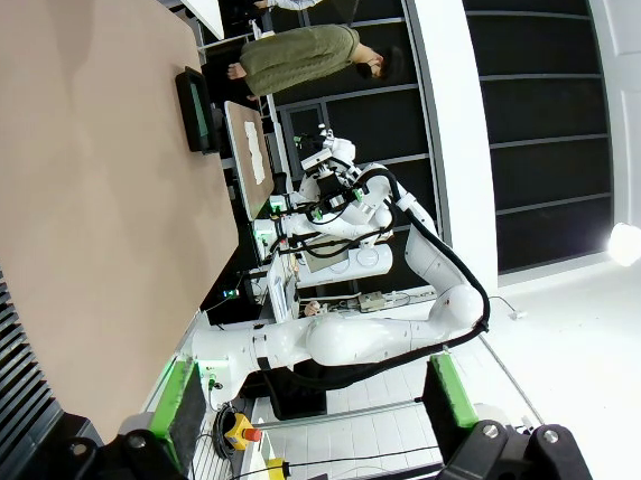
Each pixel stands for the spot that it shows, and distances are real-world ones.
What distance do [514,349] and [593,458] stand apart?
5.213 feet

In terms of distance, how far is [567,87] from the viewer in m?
4.412

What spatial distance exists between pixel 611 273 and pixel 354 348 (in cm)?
537.3

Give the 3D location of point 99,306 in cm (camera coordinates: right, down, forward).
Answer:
(-23.1, 6.8, 37.6)

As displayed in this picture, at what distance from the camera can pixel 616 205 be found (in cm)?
479.3

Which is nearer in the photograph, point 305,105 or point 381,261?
point 305,105

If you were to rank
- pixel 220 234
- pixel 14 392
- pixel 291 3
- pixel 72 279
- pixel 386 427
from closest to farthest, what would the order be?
pixel 14 392 < pixel 72 279 < pixel 220 234 < pixel 291 3 < pixel 386 427

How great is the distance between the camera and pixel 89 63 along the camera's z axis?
1.341 ft

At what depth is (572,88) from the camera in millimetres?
4414

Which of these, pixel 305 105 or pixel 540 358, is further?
pixel 305 105

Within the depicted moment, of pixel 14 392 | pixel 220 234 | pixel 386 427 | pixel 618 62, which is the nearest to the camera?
pixel 14 392

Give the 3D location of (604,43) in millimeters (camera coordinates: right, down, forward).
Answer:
(3829, -2696, 4048)

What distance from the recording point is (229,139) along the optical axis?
192.1cm

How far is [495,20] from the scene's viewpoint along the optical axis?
163.30 inches

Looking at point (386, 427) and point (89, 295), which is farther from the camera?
point (386, 427)

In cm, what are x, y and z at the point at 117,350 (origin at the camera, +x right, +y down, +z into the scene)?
(-22.0, 11.9, 38.9)

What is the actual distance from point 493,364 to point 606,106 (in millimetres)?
3958

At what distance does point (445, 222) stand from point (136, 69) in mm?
4628

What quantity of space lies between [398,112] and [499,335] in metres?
2.808

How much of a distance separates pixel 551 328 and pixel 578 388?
3.467ft

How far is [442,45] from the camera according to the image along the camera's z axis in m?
4.120

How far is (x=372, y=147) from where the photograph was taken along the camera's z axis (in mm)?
4788

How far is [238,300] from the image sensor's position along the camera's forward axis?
10.506 ft
